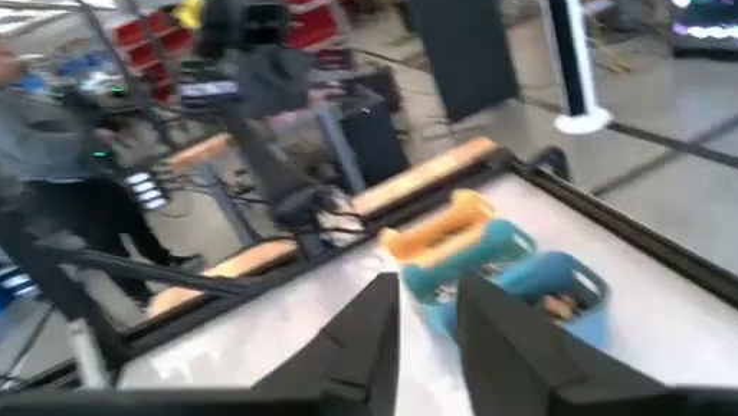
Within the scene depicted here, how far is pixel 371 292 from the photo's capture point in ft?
0.29

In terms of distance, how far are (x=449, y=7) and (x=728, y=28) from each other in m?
1.74

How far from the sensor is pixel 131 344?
784 mm

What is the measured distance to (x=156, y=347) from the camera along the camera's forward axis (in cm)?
79.2

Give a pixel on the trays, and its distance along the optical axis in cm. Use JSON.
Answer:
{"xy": [489, 252], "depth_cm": 61.5}

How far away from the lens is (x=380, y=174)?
8.724ft

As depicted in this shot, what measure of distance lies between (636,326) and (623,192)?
5.846 feet

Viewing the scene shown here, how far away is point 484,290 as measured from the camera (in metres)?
0.09

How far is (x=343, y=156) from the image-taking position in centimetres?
219.4

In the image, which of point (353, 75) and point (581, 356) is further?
point (353, 75)

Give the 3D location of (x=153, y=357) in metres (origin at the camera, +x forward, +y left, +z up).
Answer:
(0.772, 0.354, -0.247)

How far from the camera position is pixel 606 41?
3.77 meters

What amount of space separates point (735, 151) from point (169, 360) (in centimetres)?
229.2

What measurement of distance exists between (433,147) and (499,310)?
9.889 ft

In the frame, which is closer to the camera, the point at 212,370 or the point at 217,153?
the point at 212,370

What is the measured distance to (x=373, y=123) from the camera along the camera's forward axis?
262.9 centimetres

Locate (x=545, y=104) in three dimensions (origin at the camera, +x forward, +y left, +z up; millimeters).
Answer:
(3076, -1186, 691)

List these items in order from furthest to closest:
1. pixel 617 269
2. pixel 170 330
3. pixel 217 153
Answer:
pixel 217 153 → pixel 170 330 → pixel 617 269
